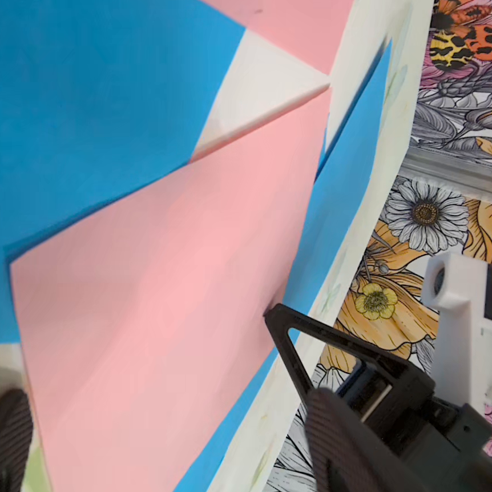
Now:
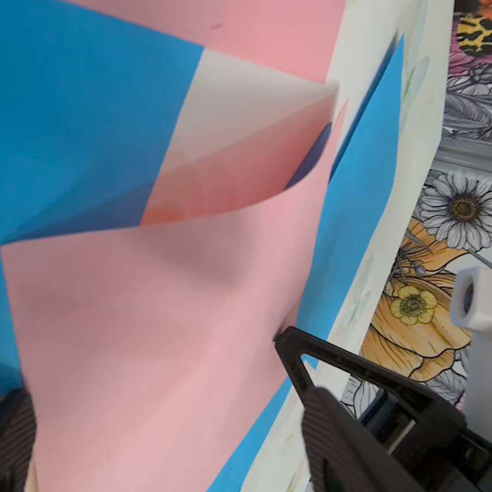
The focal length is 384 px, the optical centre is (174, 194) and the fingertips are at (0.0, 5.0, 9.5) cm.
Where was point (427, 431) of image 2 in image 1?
[402, 394]
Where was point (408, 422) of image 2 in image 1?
[385, 387]
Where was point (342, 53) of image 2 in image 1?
[344, 48]
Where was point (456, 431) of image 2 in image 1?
[426, 395]
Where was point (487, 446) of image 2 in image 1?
[453, 406]
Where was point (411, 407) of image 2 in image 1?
[389, 374]
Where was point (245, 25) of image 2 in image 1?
[277, 13]
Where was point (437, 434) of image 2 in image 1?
[411, 396]
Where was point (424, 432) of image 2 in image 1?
[399, 395]
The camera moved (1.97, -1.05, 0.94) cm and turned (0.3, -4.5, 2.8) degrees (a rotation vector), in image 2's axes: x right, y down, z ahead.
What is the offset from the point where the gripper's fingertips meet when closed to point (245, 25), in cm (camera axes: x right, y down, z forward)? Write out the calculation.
Same point in image 1: (277, 13)
Lens distortion: small
With the camera's turn undone = (277, 13) rotated by (-0.3, 4.5, -2.8) degrees = (301, 6)
Disparity in x = 301 - 245 = 56 px
Pixels from centre = 301 - 174 = 127 px
Depth = (focal length * move right - pixels from centre * move ahead) / disparity = (384 * 1.97 - 127 * 0.94) / 56 = (756.48 - 119.38) / 56 = 637.1 / 56 = 11.4 cm
Right of the camera ~ 2.1 cm
Down from the camera ~ -4.7 cm
Offset = (right, down, depth) - fingertips = (2.1, -4.7, 11.4) - (0.0, 5.0, 9.5) = (2.1, -9.7, 1.9) cm
Between the fingers? no
